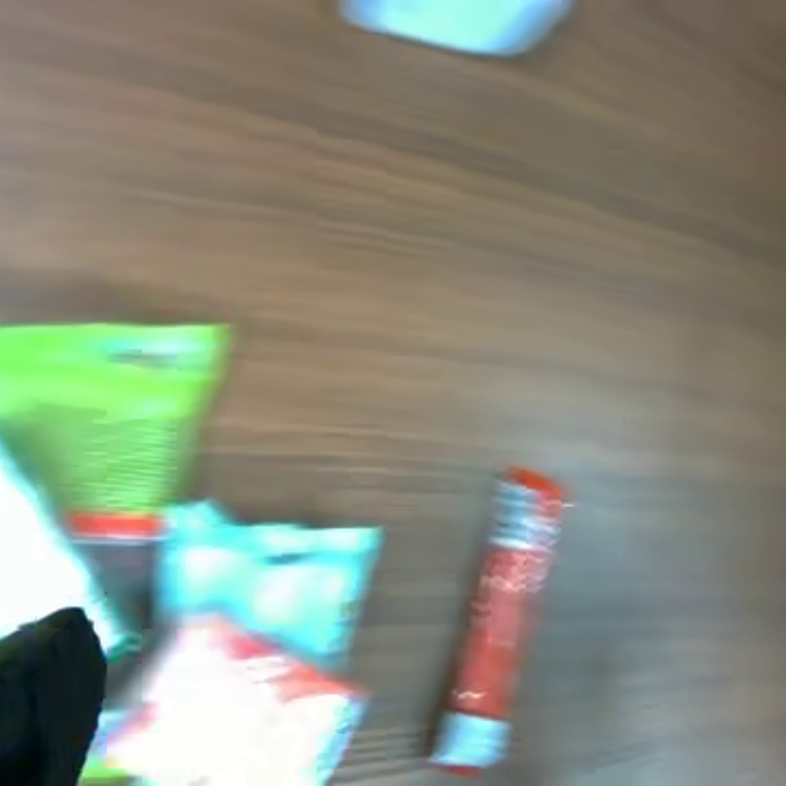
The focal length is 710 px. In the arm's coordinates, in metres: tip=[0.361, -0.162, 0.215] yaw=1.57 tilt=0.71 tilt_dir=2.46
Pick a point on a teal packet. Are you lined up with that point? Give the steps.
Teal packet: at (269, 575)
Spot straight below the gripper: (199, 511)
Gap right in the picture: about 0.026 m
Gap up in the picture: about -0.025 m
Picture right, in the arm's axes = (cos(yaw), sin(yaw)) = (cos(1.57), sin(1.57)) = (0.001, 1.000)
Picture up, in the arm's axes = (-sin(yaw), cos(yaw)) = (-1.000, 0.001)
Move = gap right * picture right + gap up * picture up = 0.026 * (0.001, 1.000) + (-0.025) * (-1.000, 0.001) = (0.025, 0.026) m
New position = tip + move = (0.361, -0.162) + (0.025, 0.026) = (0.386, -0.136) m
Length of the move = sqrt(0.025^2 + 0.026^2) = 0.036 m
Lined up (within 0.02 m)? 0.036 >= 0.02, so no
